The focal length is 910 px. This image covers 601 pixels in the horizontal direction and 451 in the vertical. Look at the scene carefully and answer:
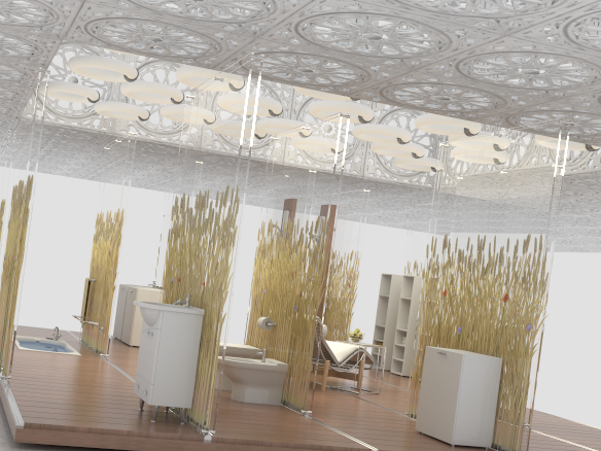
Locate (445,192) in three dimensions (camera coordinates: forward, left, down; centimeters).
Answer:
(859, -133, -30)

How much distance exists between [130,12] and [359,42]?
1.59 metres

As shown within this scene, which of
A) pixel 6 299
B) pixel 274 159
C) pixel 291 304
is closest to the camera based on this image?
pixel 6 299

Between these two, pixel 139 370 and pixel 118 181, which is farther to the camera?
pixel 118 181

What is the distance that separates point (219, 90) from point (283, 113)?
20.6ft

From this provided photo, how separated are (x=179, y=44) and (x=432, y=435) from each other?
3.69 meters

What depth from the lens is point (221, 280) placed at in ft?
20.1

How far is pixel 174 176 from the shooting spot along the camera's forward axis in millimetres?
13531

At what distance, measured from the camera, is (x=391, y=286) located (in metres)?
14.0

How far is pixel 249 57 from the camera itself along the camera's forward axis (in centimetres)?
624

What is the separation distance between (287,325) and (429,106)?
232cm

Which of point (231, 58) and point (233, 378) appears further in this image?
point (233, 378)

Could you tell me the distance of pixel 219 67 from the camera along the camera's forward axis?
299 inches

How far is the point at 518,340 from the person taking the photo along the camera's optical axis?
719 centimetres

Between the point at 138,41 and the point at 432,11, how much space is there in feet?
8.25

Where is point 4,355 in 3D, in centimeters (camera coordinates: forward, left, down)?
(764, 255, 112)

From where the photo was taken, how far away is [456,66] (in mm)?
6730

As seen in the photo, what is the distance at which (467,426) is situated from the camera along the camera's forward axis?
721 cm

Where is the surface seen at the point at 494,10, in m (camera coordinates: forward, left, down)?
(5.45, -1.11, -1.23)

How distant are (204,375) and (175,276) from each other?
4.48 feet

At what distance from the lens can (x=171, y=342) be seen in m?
6.34

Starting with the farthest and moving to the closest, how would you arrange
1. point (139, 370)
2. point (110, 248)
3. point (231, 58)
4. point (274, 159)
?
1. point (110, 248)
2. point (274, 159)
3. point (231, 58)
4. point (139, 370)
